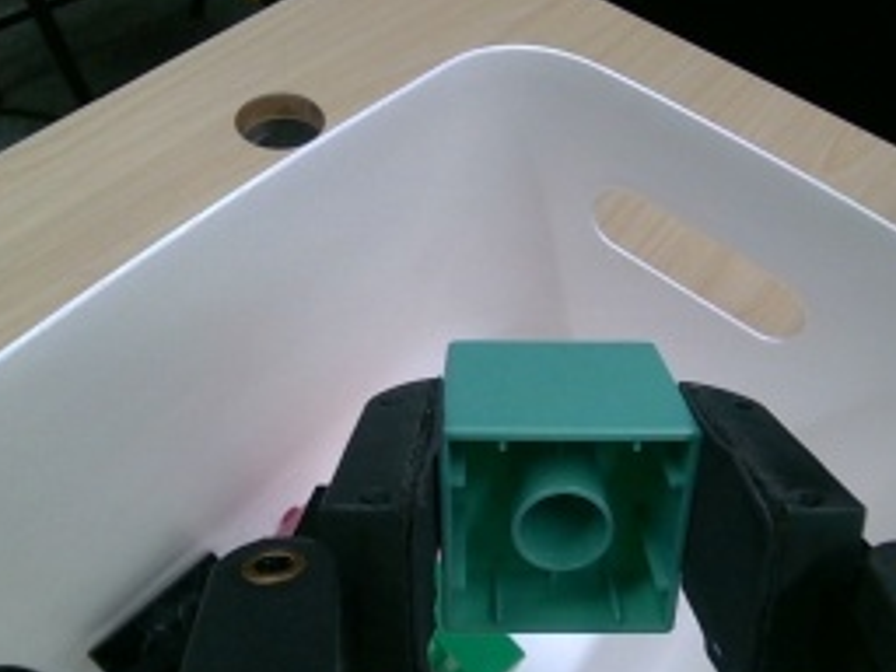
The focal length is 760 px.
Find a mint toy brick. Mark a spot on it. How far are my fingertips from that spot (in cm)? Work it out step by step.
Where the fingertips would meet: at (561, 460), depth ≈ 11.4 cm
Mint toy brick: at (572, 432), depth ≈ 8.0 cm
Ahead = object depth - fingertip depth = 8.0 - 11.4 = -3.4 cm
Right of the fingertips ≈ -0.2 cm
Down from the fingertips ≈ -0.5 cm
Straight-line distance = √(ahead² + right² + down²) = √((-3.4)² + (-0.2)² + (-0.5)²) = 3.4 cm
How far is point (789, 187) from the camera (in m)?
0.224
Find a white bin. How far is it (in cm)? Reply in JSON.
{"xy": [117, 453], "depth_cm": 20.8}
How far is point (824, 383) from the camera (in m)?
0.258
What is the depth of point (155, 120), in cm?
41.9
